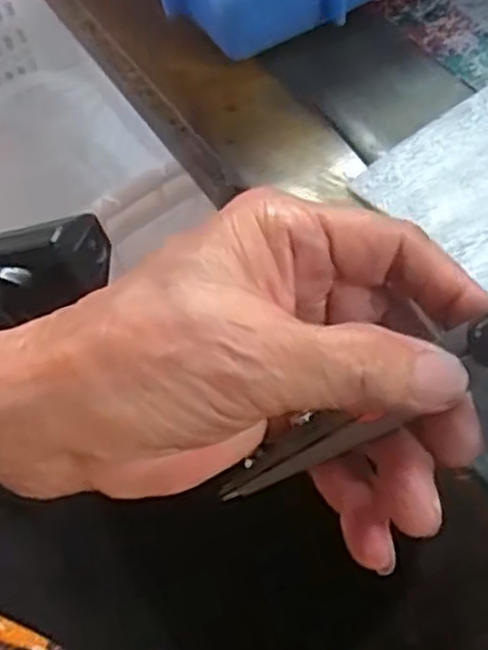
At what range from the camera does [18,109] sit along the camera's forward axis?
0.77m

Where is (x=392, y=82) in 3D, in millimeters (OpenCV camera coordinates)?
(69, -112, 321)

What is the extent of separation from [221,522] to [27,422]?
10.12 inches

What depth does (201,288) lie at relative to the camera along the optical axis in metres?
0.19

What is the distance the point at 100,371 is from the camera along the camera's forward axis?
7.28 inches

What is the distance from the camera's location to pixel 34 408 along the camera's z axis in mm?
190

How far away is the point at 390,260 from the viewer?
0.20 meters

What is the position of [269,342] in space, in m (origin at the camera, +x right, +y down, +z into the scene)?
(0.006, 0.003, 0.182)

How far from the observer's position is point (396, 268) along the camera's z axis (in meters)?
0.20

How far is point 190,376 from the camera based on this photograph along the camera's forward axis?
0.592 feet

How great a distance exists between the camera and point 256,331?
0.18 m

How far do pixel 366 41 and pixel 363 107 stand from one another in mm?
49

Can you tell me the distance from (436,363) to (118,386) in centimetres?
8.0

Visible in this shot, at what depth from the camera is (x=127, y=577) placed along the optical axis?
42.9 centimetres

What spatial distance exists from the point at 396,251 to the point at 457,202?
0.09m

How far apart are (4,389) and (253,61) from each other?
206mm

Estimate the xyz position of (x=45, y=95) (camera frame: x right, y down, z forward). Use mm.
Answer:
(-213, -247, 768)
